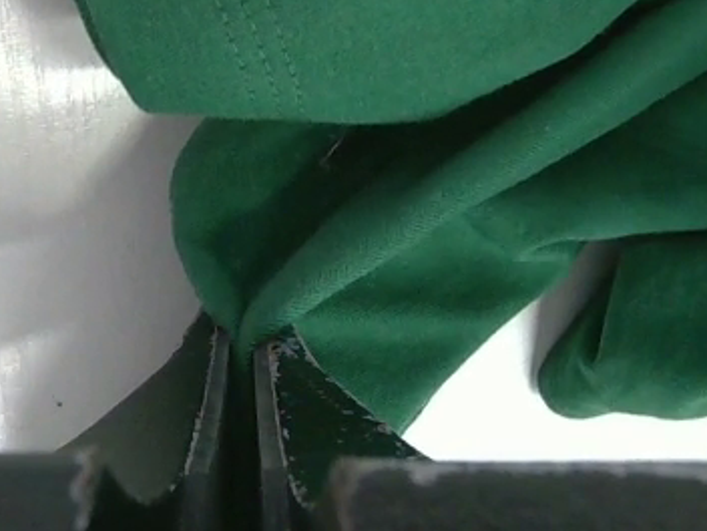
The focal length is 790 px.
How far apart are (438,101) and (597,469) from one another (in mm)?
113

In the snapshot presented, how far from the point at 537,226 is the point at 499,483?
157mm

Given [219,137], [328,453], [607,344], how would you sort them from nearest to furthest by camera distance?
[328,453]
[219,137]
[607,344]

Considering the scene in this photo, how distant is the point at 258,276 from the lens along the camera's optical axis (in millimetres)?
151

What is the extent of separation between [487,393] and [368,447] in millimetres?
151

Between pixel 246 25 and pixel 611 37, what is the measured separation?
93 millimetres

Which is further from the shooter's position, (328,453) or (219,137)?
(219,137)

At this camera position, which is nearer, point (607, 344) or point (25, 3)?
point (25, 3)

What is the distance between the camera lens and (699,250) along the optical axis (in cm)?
21.3

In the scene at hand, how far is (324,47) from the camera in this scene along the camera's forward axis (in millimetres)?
123

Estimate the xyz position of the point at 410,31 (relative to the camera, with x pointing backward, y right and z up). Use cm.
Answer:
(-13.0, 0.9, 3.9)

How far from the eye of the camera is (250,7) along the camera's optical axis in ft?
0.379

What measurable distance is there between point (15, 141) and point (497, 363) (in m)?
0.143

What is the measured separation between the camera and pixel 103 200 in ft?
0.469

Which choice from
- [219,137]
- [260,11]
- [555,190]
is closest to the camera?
[260,11]

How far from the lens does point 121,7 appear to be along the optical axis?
11.2cm

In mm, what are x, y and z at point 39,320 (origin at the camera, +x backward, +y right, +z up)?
(-145, -61, -11)

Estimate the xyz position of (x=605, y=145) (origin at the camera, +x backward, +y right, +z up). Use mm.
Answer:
(-192, 58, 28)

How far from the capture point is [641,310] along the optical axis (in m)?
0.218

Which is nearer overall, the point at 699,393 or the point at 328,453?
the point at 328,453

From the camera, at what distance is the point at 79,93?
13.3 cm

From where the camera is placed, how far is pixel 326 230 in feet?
0.495
